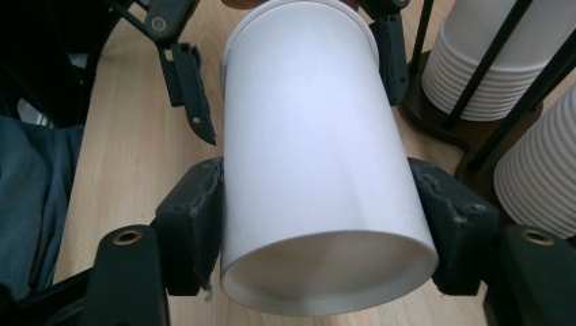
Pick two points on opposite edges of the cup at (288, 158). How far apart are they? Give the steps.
Real size ≈ 4.8 cm
Endpoints: (224, 158), (405, 158)
Size in pixels = 405 - 224 = 181 px
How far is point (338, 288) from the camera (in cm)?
8.3
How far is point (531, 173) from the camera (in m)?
0.16
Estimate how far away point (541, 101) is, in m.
0.22
